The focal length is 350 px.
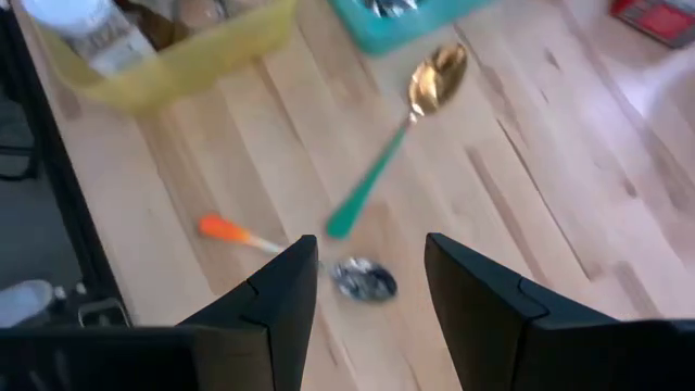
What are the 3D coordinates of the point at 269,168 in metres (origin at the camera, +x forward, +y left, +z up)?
(0.310, 0.065, 0.022)

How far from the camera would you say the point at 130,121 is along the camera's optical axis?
1.019 ft

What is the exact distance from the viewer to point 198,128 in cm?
31.3

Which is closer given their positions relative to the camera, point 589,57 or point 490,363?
point 490,363

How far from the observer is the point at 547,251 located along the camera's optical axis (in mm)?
312

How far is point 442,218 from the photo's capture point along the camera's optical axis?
1.024ft

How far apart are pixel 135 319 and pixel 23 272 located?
1.112 meters

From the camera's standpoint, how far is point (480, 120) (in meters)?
0.331

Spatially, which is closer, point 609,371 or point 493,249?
point 609,371

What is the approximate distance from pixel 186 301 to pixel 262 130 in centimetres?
15.6

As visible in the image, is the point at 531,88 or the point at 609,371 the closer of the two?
the point at 609,371

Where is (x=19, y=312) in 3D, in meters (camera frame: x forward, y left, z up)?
(0.991, 0.917, -0.335)

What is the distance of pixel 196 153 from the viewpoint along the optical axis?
0.309 metres

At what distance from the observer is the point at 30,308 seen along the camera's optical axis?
100.6 cm

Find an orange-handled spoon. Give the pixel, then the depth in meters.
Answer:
(364,279), 0.282 meters

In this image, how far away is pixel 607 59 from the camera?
0.352 meters

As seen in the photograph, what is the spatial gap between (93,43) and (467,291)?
0.905 feet

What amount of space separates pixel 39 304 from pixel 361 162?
3.905 ft
